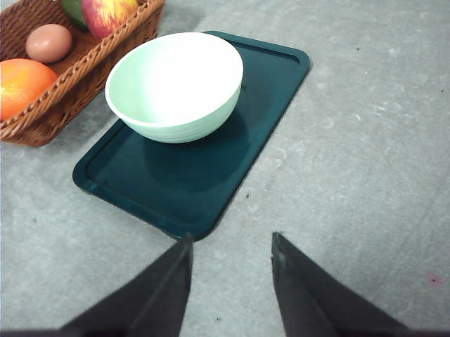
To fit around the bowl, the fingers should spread 12.8 cm.
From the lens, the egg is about 40.2 cm away.
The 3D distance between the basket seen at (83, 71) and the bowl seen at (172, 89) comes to 9.2 cm.
